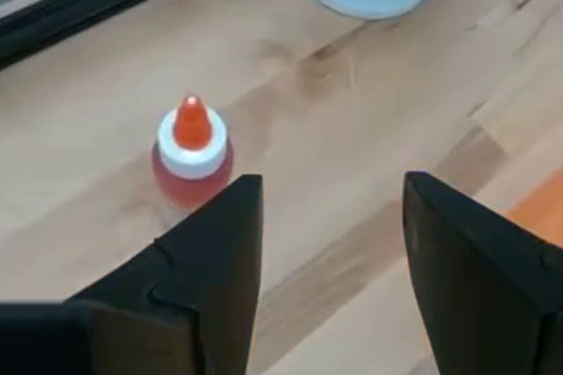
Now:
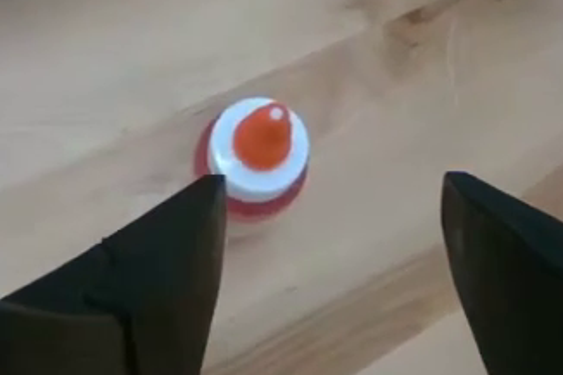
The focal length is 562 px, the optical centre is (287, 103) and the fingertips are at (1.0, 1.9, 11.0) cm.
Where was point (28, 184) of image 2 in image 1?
[35, 224]
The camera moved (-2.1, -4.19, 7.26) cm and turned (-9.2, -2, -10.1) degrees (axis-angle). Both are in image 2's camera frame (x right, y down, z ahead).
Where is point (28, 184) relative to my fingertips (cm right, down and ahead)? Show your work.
In image 1: (35, 224)
Lens distortion: small
Without the rotation = (35, 224) rotated by (9.2, 2, 10.1) degrees = (53, 89)
Parallax in y = 89 − 184 = -95 px
Pixels from centre = 89 − 103 = -14 px
Depth = (focal length × move down − pixels from centre × move ahead) ÷ parallax = (562 × (-4.19) − (-14) × 7.26) ÷ (-95) = (-2354.78 − (-101.64)) ÷ (-95) = -2253.14 ÷ (-95) = 23.7 cm
Right of the camera = (x − centre x) × depth ÷ focal length = (28 − 287) × 23.7 ÷ 562 = -10.9 cm
Down from the camera = (y − centre y) × depth ÷ focal length = (184 − 103) × 23.7 ÷ 562 = 3.4 cm
From the fingertips = (right, down, depth) − fingertips = (-10.9, 3.4, 23.7) − (1.0, 1.9, 11.0) = (-11.9, 1.5, 12.7) cm
Between the fingers? no
